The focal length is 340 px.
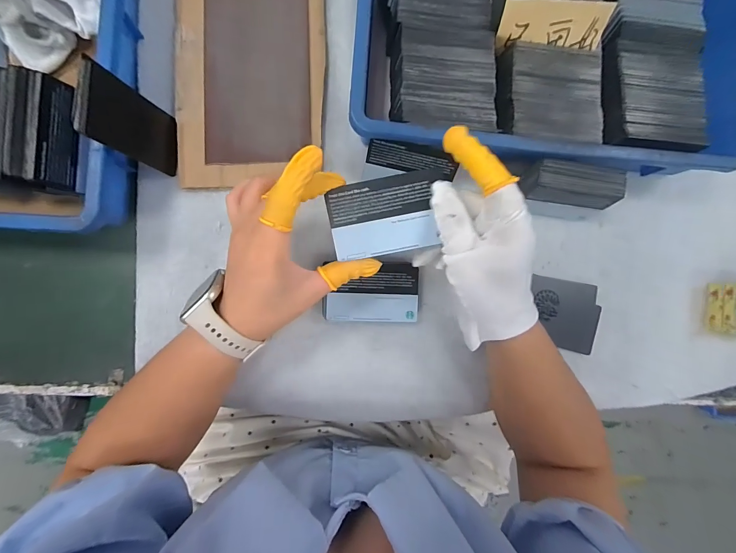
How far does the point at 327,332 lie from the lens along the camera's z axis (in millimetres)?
333

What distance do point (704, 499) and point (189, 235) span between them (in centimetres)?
177.9

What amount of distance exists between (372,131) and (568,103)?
180 millimetres

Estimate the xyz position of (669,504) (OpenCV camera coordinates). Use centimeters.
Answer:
(105.9, 79.8, 119.0)

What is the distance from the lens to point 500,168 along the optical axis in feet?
0.707

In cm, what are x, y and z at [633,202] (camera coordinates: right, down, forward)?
(28.4, -7.9, 36.3)

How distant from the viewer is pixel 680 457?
3.868ft

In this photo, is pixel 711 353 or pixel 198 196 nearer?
pixel 198 196

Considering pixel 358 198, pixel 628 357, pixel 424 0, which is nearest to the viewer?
pixel 358 198

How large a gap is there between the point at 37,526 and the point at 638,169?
0.574 meters

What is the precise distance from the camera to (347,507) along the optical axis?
25.3cm

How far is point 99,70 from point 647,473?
1744 millimetres

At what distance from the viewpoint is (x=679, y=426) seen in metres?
1.164

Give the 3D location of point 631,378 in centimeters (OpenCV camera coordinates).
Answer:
(27.6, 10.7, 35.6)

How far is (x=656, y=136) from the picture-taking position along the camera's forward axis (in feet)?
1.037

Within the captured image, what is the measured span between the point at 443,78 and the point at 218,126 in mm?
208

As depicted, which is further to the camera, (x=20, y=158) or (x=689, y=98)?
(x=689, y=98)

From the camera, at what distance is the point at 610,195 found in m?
0.312

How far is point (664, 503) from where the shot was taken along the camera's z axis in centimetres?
118.6

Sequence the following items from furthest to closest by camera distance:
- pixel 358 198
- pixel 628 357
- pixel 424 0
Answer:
1. pixel 628 357
2. pixel 424 0
3. pixel 358 198

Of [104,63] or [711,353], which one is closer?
[104,63]

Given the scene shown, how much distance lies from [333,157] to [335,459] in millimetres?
291

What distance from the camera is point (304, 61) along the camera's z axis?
32.8 centimetres
